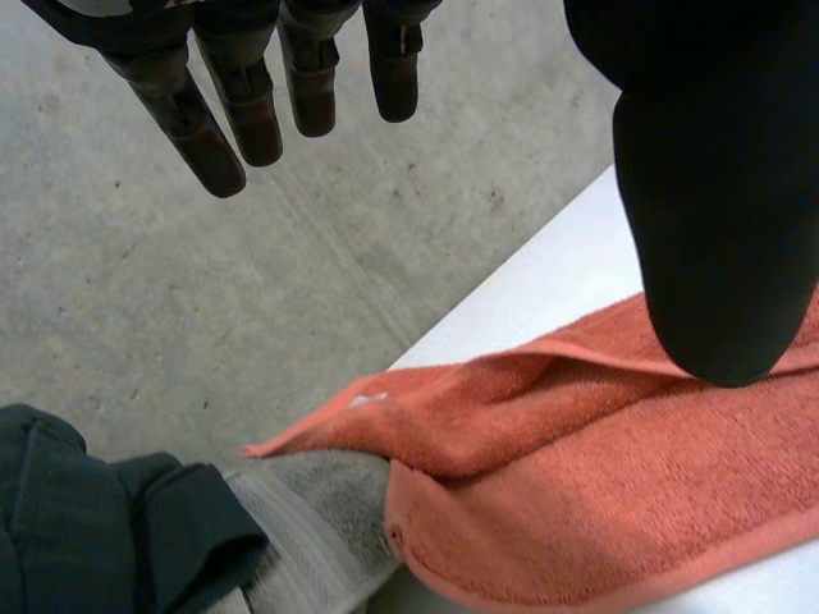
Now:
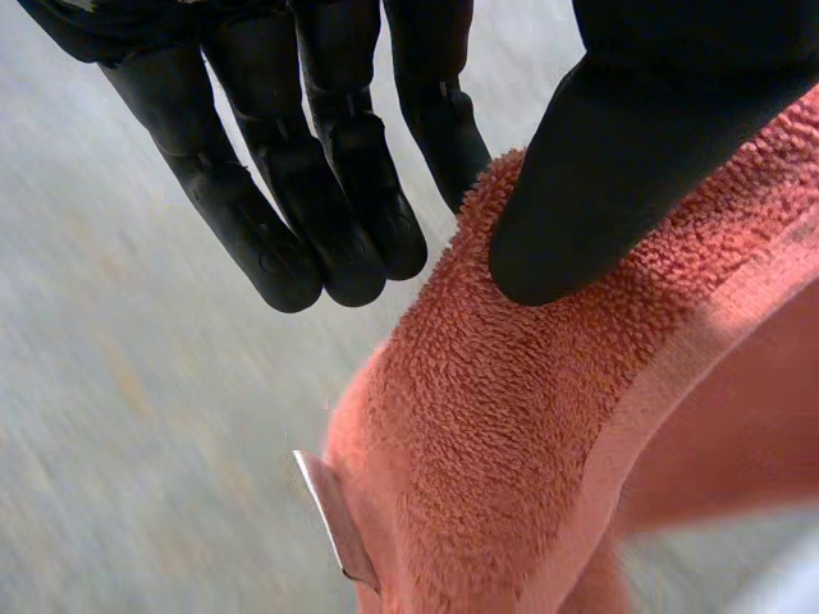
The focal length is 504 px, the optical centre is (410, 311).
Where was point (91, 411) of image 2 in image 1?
out of view
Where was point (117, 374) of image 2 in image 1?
out of view
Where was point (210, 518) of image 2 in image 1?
out of view
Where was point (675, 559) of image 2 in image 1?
[399, 275]
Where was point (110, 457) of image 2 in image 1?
out of view
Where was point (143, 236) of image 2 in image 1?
out of view
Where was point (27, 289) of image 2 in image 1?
out of view
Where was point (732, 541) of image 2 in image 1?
[451, 258]
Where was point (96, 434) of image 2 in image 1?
out of view
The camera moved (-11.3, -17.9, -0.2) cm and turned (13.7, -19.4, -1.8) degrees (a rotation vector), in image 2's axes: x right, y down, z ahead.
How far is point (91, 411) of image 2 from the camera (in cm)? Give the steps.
Match in image 1: out of view, so can't triangulate
Depth: about 54.8 cm
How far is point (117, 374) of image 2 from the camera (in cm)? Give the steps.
Match in image 1: out of view, so can't triangulate
Depth: about 55.8 cm
